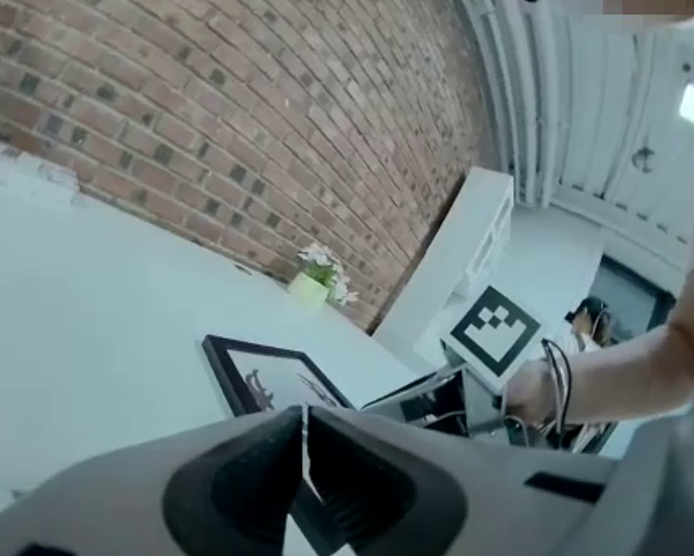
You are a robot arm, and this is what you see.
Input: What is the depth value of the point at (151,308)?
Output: Approximately 197 mm.
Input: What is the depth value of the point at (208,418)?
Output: Approximately 132 mm.
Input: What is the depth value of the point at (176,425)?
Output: Approximately 109 mm.
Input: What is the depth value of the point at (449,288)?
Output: Approximately 1320 mm.
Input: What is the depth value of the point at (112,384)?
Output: Approximately 97 mm.
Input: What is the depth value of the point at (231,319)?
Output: Approximately 302 mm.
